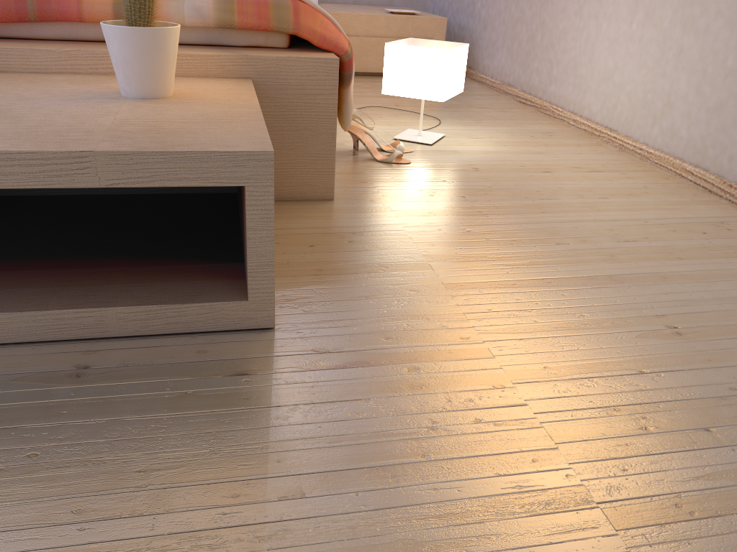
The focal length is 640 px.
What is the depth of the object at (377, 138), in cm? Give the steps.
Opposite edges: (352, 113), (408, 153)
Physical span: about 22.9 cm
Span in pixels = sqrt((408 - 352)^2 + (153 - 113)^2) = 69 px
Depth = focal length * physical span / span in pixels = 640 * 22.9 / 69 = 212.4 cm
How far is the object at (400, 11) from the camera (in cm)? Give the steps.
Opposite edges: (385, 10), (420, 12)
Physical span: about 20.0 cm
Span in pixels = sqrt((420 - 385)^2 + (12 - 10)^2) = 35 px
Depth = focal length * physical span / span in pixels = 640 * 20.0 / 35 = 365.7 cm
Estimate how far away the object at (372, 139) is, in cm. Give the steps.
Opposite edges: (349, 127), (410, 163)
Physical span: about 22.7 cm
Span in pixels = sqrt((410 - 349)^2 + (163 - 127)^2) = 71 px
Depth = focal length * physical span / span in pixels = 640 * 22.7 / 71 = 204.6 cm
